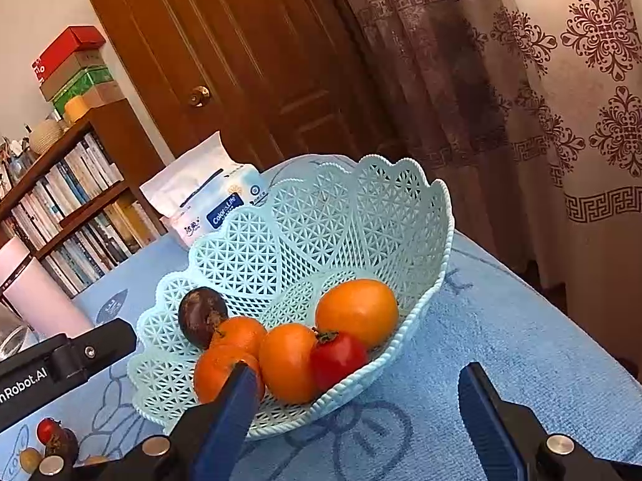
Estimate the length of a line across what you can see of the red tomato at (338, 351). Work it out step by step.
Physical size: about 2.6 cm
Opposite edges: (311, 371), (358, 338)
Size in the image = sqrt((358 - 311)^2 + (371 - 338)^2) = 57 px
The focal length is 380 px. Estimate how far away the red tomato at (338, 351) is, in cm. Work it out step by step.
Distance = focal length * physical size / size in the image = 380 * 2.6 / 57 = 17.3 cm
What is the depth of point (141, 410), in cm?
16.3
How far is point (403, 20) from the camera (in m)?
0.705
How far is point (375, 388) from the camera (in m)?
0.186
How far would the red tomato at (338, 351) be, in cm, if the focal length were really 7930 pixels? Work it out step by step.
Distance = focal length * physical size / size in the image = 7930 * 2.6 / 57 = 361.7 cm
